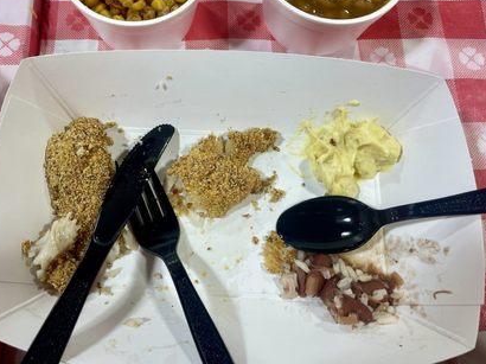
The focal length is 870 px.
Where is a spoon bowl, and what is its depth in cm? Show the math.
Position in the image: (328, 224)
Edges: (276, 228), (382, 222)
Span in pixels = √((382 − 276)² + (228 − 222)²) = 106 px
True span ≈ 5.6 cm
Distance from the camera = focal length × true span ÷ span in pixels = 870 × 5.6 ÷ 106 = 46.0 cm
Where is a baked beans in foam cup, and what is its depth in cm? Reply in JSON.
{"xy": [311, 25], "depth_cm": 46.2}
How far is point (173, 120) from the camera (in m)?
0.489
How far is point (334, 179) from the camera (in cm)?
47.3
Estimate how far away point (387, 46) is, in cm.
51.6
